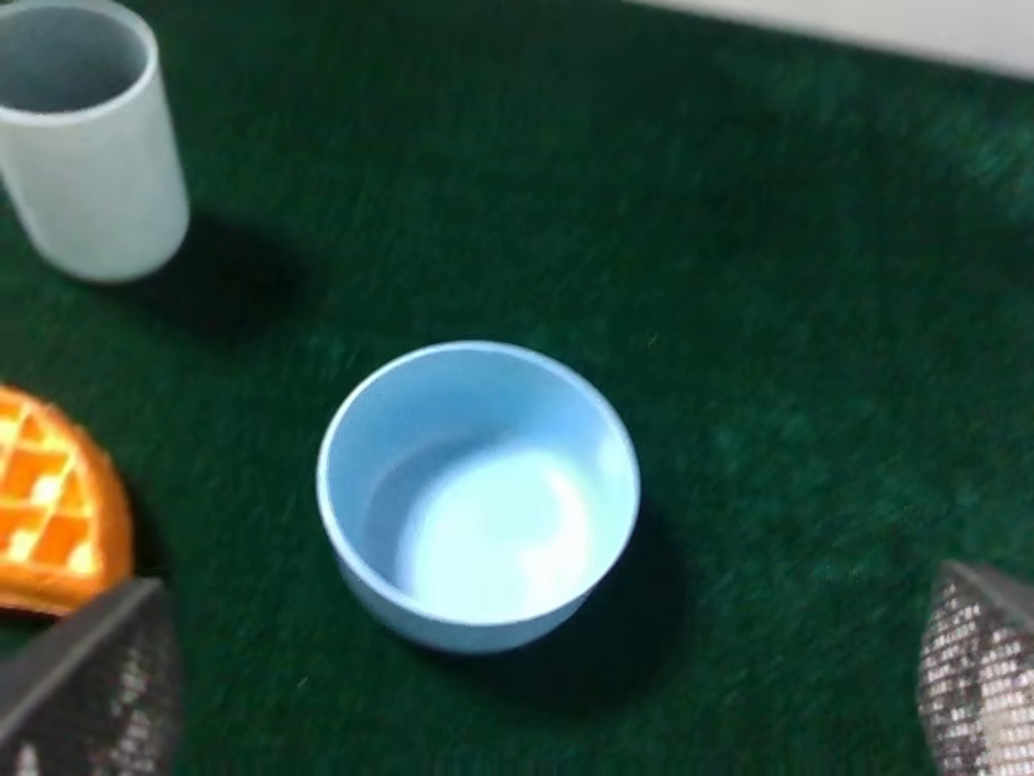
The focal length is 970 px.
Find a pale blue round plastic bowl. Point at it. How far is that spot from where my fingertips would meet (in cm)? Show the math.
Where the fingertips would meet: pixel (551, 644), depth ~ 12.0 cm
Pale blue round plastic bowl: pixel (406, 607), depth ~ 32.0 cm
Ahead = object depth - fingertip depth = 32.0 - 12.0 = 20.0 cm
Right of the fingertips ~ -4.0 cm
Down from the fingertips ~ 3.9 cm
Distance = sqrt(ahead**2 + right**2 + down**2) = sqrt(20.0**2 + (-4.0)**2 + 3.9**2) = 20.8 cm
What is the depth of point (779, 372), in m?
0.455
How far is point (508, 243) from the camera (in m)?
0.480
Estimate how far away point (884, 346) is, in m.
0.469
